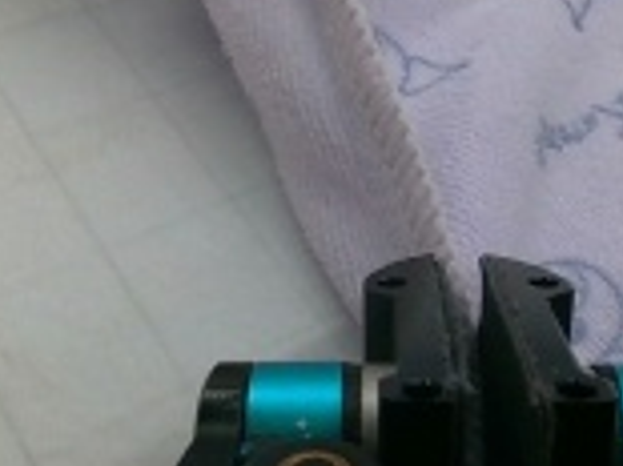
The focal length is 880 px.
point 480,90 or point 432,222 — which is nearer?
point 432,222

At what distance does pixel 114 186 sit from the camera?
12.9cm

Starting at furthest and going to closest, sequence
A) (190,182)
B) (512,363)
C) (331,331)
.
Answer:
(190,182) → (331,331) → (512,363)

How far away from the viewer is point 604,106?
140mm

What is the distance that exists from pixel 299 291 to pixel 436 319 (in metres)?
0.031

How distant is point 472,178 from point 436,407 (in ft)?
0.167

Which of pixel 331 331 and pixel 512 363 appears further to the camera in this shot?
pixel 331 331

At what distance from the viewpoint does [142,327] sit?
0.115 m

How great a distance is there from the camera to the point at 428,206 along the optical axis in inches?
3.97

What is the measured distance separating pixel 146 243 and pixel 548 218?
56 mm

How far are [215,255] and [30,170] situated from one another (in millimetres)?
30

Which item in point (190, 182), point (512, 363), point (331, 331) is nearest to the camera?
point (512, 363)

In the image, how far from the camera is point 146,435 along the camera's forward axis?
105 millimetres

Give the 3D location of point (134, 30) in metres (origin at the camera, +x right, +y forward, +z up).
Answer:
(-0.029, 0.151, 0.034)

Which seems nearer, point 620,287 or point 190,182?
point 620,287

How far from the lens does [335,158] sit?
0.112m

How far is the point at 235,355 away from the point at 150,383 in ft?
0.037

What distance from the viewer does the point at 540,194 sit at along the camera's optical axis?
0.121 m

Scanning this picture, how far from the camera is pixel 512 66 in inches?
5.57

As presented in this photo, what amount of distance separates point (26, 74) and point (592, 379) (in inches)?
4.06

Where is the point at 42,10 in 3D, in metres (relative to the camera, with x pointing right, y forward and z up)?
(-0.044, 0.151, 0.037)

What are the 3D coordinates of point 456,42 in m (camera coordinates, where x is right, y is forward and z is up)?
(0.024, 0.145, 0.031)

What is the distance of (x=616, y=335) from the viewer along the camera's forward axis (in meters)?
0.104
